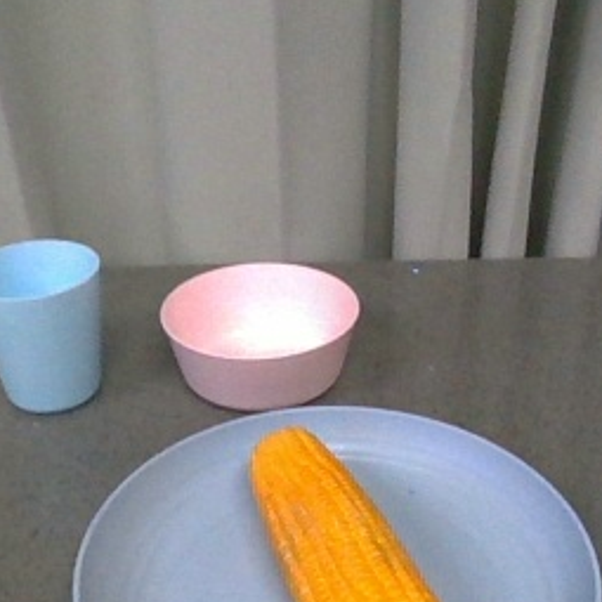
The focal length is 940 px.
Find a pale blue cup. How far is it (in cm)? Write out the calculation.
Pixel: (22, 275)
Edge pixels: (29, 242), (37, 412)
Size in the image = sqrt((37 - 29)^2 + (412 - 242)^2) = 170 px
True size ≈ 10.2 cm
Distance = focal length * true size / size in the image = 940 * 10.2 / 170 = 56.4 cm
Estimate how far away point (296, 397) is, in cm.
54.4
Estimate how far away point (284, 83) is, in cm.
63.9
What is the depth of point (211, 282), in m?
0.60
